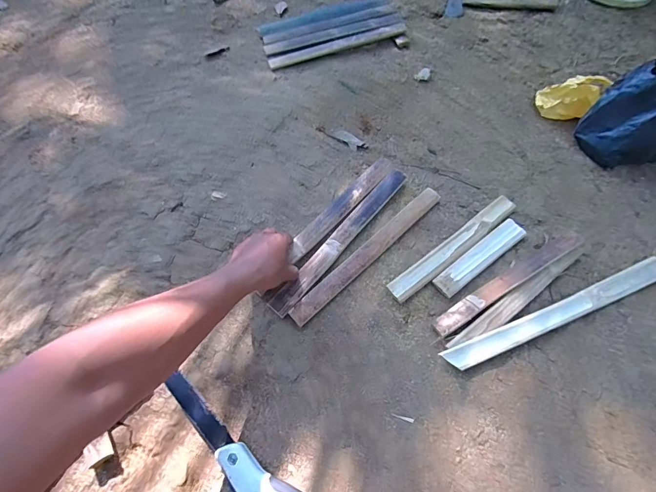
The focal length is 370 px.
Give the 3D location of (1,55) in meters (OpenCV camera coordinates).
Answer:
(-0.850, -0.497, 0.958)

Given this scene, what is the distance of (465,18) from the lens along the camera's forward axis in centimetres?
98.8

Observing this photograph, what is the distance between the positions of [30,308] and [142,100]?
502 mm

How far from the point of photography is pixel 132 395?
1.016 ft

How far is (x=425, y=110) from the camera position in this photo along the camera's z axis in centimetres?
81.4

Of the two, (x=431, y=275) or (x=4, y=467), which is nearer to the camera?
(x=4, y=467)

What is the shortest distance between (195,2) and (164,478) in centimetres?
115.8

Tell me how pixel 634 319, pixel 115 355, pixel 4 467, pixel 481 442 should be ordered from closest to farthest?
pixel 4 467
pixel 115 355
pixel 481 442
pixel 634 319

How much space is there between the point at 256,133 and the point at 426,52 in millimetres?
479

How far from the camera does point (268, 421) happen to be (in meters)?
0.539

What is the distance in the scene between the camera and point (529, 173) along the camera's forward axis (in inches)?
28.54

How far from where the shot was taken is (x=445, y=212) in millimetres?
691

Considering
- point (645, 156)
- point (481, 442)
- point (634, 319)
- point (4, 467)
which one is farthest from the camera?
point (645, 156)

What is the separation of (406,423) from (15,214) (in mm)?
824

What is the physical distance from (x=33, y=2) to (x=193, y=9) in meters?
0.472

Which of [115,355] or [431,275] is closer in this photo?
[115,355]

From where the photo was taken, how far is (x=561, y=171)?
72.8 cm

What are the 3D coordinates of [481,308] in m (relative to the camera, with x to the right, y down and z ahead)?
(0.242, 0.098, 0.578)

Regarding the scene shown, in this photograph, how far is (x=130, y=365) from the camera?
30.5 centimetres

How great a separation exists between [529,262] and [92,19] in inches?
49.54

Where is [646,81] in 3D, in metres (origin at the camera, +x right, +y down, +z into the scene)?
(0.564, -0.291, 0.650)

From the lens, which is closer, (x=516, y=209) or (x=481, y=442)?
(x=481, y=442)

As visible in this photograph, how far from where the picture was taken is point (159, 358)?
1.087 ft
